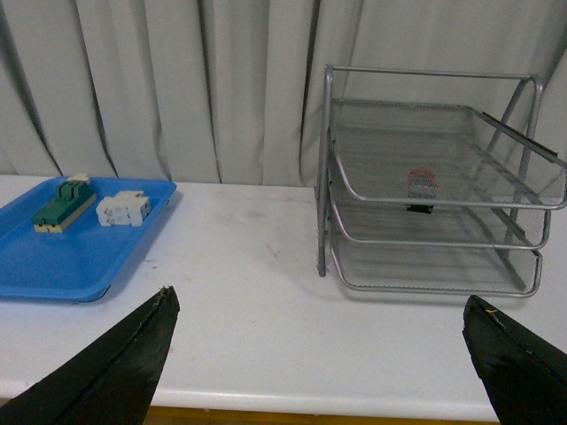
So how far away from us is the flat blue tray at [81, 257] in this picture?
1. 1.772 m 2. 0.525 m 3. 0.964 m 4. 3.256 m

2. 0.525 m

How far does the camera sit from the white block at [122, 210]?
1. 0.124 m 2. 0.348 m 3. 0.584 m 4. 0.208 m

3. 0.584 m

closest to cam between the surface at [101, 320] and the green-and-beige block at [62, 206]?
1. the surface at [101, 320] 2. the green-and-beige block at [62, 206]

1. the surface at [101, 320]

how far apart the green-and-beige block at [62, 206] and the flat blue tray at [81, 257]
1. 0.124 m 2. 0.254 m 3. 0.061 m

1. 0.124 m

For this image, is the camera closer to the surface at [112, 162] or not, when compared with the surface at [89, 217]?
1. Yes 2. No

2. No

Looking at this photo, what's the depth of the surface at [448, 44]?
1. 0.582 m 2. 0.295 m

1. 0.582 m

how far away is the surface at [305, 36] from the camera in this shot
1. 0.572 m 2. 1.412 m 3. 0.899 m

1. 0.572 m

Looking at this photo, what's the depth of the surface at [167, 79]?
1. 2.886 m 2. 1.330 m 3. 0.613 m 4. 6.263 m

3. 0.613 m

